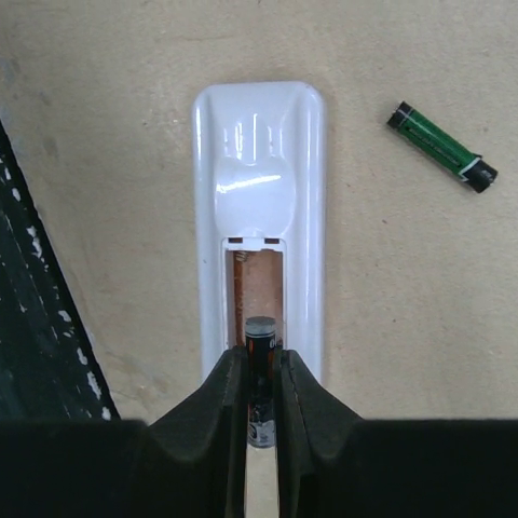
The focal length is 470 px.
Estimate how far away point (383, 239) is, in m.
0.183
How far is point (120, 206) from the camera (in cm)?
20.0
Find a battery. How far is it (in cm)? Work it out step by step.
Location: (413, 126)
Edges: (395, 111), (490, 183)
Span in pixels = sqrt((490 - 395)**2 + (183 - 111)**2) = 119 px
Actual span ~ 4.2 cm
Depth = focal length * actual span / span in pixels = 470 * 4.2 / 119 = 16.6 cm
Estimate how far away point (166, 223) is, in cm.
19.8
